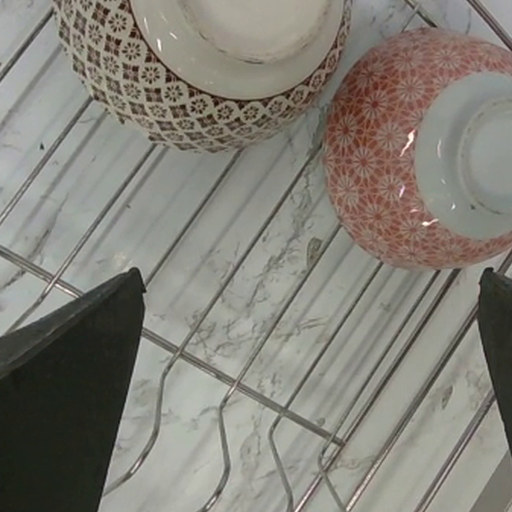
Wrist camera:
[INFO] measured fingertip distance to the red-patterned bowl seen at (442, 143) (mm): 111
